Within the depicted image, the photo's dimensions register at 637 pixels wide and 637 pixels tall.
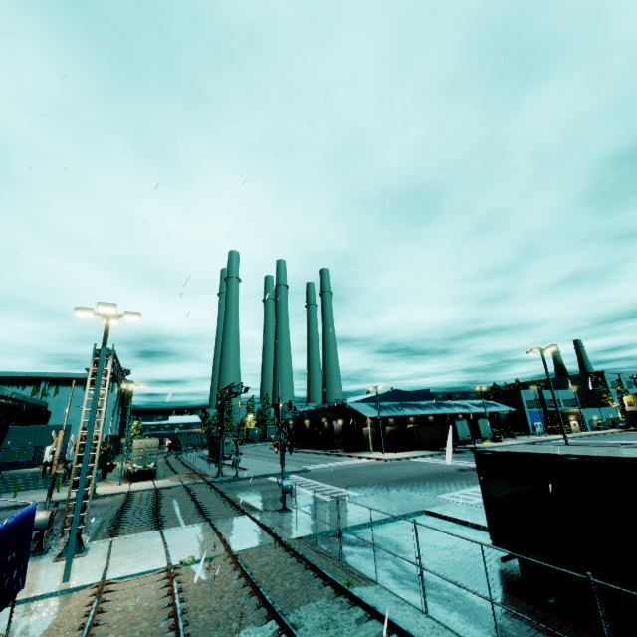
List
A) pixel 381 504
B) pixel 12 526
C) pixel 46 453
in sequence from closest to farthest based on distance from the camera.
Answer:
1. pixel 12 526
2. pixel 381 504
3. pixel 46 453

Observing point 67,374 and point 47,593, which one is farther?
point 67,374

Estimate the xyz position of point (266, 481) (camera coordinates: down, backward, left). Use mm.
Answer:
(15847, -31016, 5089)

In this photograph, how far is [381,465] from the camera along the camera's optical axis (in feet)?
124

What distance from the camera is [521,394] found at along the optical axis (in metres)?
76.6

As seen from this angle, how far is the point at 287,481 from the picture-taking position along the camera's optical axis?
1875cm

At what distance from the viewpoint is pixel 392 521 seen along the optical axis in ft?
53.5

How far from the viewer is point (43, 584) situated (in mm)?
10844

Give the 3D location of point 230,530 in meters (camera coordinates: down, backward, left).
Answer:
(10.33, -15.48, 4.28)

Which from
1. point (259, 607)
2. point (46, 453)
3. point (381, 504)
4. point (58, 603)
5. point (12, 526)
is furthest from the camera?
point (46, 453)

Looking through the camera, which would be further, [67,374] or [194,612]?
[67,374]

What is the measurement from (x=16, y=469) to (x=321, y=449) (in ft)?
147

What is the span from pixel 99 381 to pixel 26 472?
34.4 metres

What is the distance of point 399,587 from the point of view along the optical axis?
31.7 ft

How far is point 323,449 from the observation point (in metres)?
61.8

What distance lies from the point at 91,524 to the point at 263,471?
63.1ft

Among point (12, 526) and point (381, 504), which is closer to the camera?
point (12, 526)

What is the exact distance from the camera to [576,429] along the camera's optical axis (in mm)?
72812

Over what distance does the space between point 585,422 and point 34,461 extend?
100 meters

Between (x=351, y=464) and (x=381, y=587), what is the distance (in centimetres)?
3225

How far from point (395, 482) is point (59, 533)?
75.0ft

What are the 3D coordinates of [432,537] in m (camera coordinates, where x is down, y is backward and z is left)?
(9.94, -14.43, -5.16)

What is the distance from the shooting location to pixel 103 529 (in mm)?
17734
